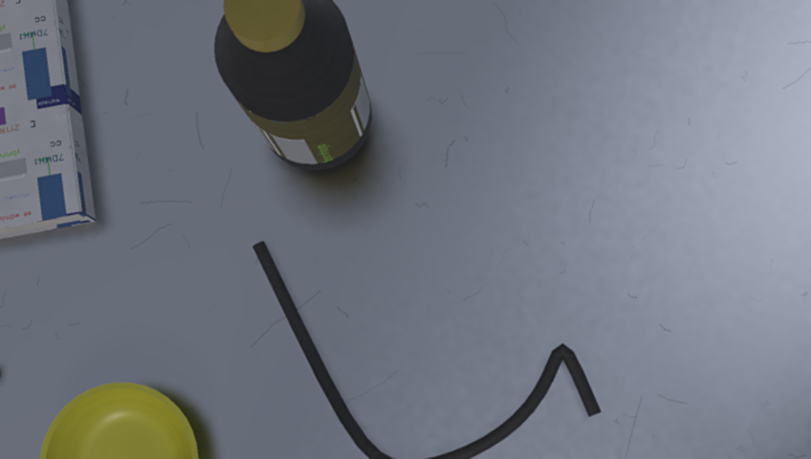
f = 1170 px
Question: Okay, how far behind pixel (295,34) does pixel (324,124) sit? Measure in cm.
Answer: 7.0 cm

Question: Okay, how far behind the bottle @ (295,77) does pixel (266,412) sit? Measure in cm.
Answer: 10.3 cm

Question: Okay, how far behind pixel (298,75) does pixel (269,252) sit? Measure in cm.
Answer: 11.3 cm

Question: Checking: how far is pixel (175,215) from my camera right now? Measure in cm.
Answer: 60.4 cm

Question: How far off is pixel (354,98) from whoever took this picture? Measure in cm.
Answer: 53.8 cm

Question: how far is it pixel (175,215) to the bottle @ (295,77)
Measure in cm.
Answer: 15.4 cm

